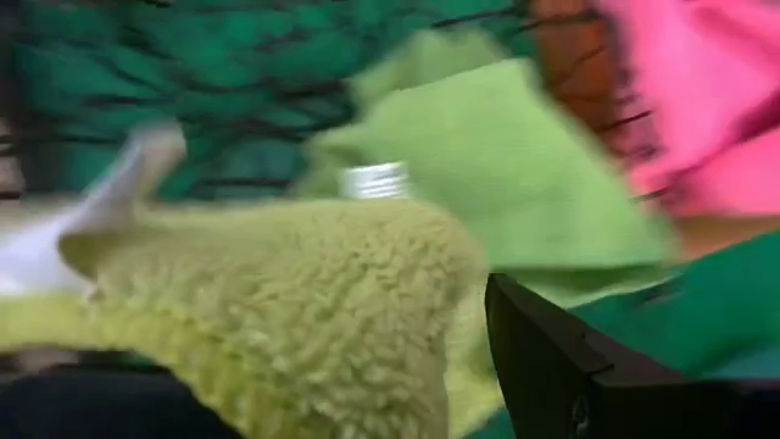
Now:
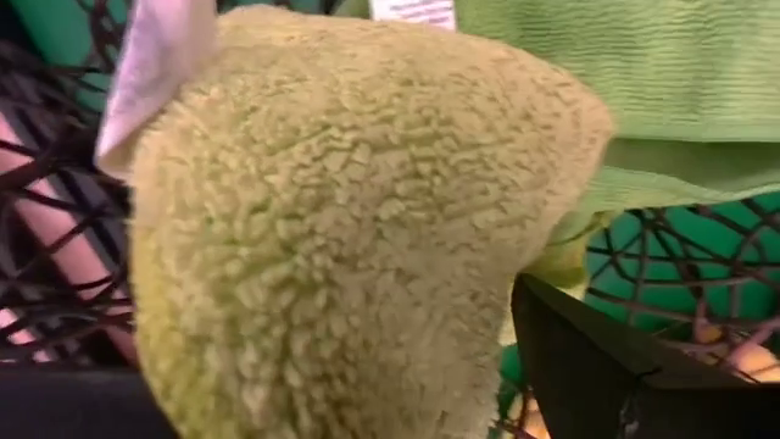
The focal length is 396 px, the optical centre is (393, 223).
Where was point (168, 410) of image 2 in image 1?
on the gripper
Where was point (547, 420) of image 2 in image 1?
on the gripper
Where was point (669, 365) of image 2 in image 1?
on the gripper
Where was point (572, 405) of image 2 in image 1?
on the gripper
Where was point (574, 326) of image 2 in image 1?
on the gripper
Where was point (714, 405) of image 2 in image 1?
on the gripper
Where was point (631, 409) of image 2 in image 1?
on the gripper
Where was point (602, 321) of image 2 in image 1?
on the gripper
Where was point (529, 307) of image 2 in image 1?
on the gripper
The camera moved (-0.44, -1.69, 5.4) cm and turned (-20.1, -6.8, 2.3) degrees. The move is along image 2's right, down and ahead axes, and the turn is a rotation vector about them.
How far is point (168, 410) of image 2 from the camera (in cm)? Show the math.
In image 1: it moves with the camera, so can't triangulate
Depth by eye ~ 3.6 cm
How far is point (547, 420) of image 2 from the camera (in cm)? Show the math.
In image 1: it moves with the camera, so can't triangulate
Depth by eye ~ 8.2 cm
